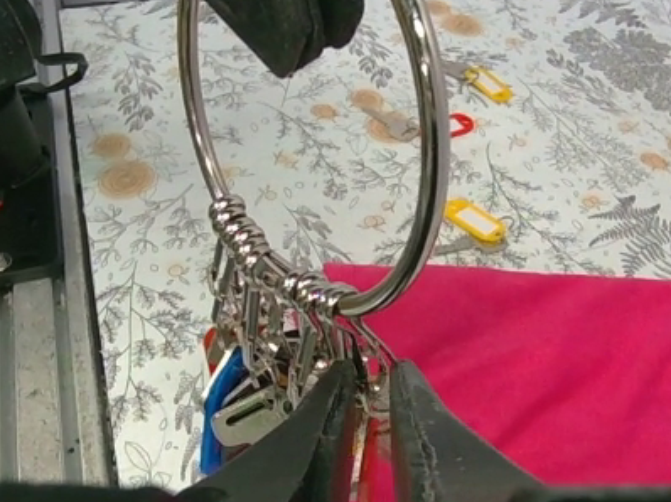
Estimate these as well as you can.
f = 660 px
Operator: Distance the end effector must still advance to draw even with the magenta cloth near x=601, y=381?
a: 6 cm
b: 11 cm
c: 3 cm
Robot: b: 11 cm
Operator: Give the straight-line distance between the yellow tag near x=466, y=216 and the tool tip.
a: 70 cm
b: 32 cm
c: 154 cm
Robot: b: 32 cm
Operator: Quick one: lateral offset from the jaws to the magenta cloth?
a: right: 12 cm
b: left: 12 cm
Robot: a: right: 12 cm
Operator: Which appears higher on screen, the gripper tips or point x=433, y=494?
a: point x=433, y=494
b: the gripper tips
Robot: b: the gripper tips
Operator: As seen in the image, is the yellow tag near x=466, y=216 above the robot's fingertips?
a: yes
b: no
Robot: a: yes
